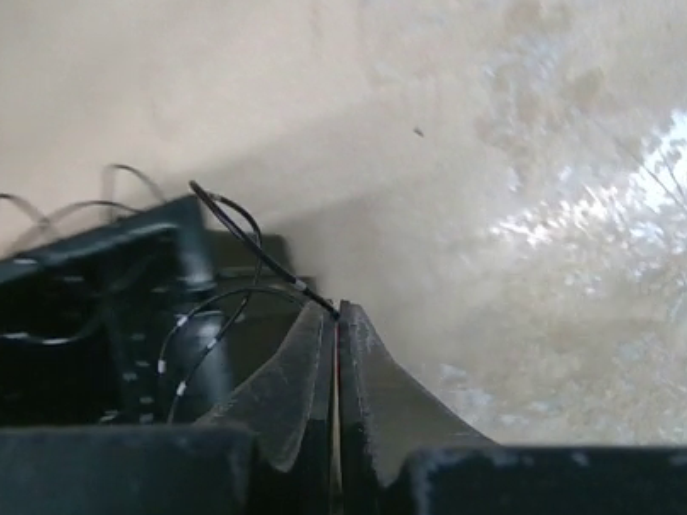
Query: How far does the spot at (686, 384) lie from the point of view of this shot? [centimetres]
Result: It's 22.7 cm away.
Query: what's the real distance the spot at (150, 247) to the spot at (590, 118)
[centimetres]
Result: 16.1 cm
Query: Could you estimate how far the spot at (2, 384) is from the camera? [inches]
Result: 10.0 in from the camera.
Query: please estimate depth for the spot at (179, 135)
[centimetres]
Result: I'd estimate 30.8 cm.
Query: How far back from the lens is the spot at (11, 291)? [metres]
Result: That's 0.251 m.
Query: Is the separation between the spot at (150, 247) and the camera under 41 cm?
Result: Yes
